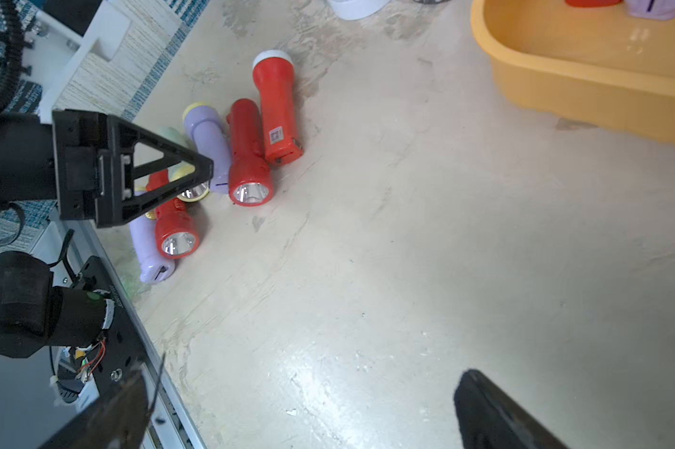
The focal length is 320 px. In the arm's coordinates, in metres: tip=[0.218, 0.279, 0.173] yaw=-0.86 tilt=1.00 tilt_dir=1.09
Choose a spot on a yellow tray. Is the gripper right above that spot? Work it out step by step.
Yellow tray: pixel (667, 80)
Spot straight below the gripper: (419, 382)
Gap right in the image ~ 0.144 m
Gap up in the image ~ 0.121 m
Image right, in the arm's axes = (cos(yaw), sin(yaw)) = (cos(-0.86), sin(-0.86)) = (0.652, -0.758)
Image up, in the arm's axes = (-sin(yaw), cos(yaw)) = (0.758, 0.652)
Move = gap right * image right + gap up * image up = 0.144 * (0.652, -0.758) + 0.121 * (0.758, 0.652) = (0.186, -0.030) m
Goal = tip + move = (0.218, 0.279) + (0.186, -0.030) = (0.404, 0.249) m
Distance to move = sqrt(0.186**2 + (-0.030)**2) = 0.188 m
Lined up (within 0.02 m)? 0.188 >= 0.02, so no
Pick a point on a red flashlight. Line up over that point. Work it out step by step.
Red flashlight: pixel (272, 67)
Spot straight below the gripper: (419, 382)
Gap right in the image ~ -0.107 m
Gap up in the image ~ 0.288 m
Image right, in the arm's axes = (cos(yaw), sin(yaw)) = (cos(-0.86), sin(-0.86)) = (0.652, -0.758)
Image up, in the arm's axes = (-sin(yaw), cos(yaw)) = (0.758, 0.652)
Move = gap right * image right + gap up * image up = -0.107 * (0.652, -0.758) + 0.288 * (0.758, 0.652) = (0.149, 0.269) m
Goal = tip + move = (0.218, 0.279) + (0.149, 0.269) = (0.367, 0.548) m
Distance to move = sqrt(0.149**2 + 0.269**2) = 0.308 m
Lined up before moving (within 0.02 m)? 0.308 >= 0.02, so no
